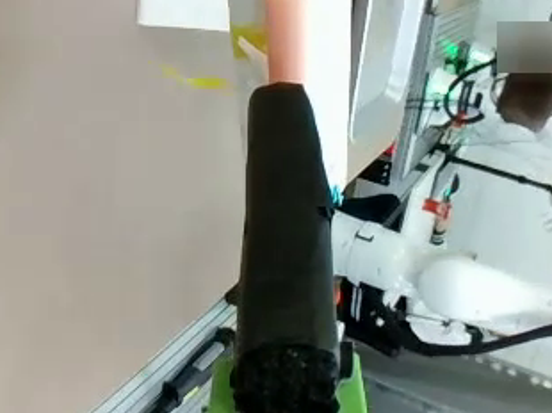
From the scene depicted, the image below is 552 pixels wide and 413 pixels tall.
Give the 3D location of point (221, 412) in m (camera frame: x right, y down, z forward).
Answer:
(-0.010, 0.039, 0.117)

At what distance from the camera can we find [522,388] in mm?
4023

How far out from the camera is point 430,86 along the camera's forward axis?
2191mm

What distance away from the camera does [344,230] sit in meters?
1.19

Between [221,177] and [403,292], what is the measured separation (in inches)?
25.06

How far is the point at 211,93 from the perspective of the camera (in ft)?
1.83

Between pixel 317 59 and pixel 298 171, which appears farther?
pixel 317 59

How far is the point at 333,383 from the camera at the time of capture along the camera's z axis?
114 millimetres

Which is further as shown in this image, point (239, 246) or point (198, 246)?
point (239, 246)

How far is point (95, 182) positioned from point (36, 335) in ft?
0.39

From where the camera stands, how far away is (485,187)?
3.87m

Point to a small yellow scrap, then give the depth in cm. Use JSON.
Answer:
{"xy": [194, 80], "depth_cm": 52.6}

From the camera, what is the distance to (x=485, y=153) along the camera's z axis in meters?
3.42

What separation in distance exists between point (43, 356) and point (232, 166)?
0.908 ft

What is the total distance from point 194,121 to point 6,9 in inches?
9.59

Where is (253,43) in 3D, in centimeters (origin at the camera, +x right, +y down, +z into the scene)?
(-0.7, -5.5, 21.6)

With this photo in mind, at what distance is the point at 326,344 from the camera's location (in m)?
0.11

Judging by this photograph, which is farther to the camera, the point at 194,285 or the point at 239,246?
the point at 239,246
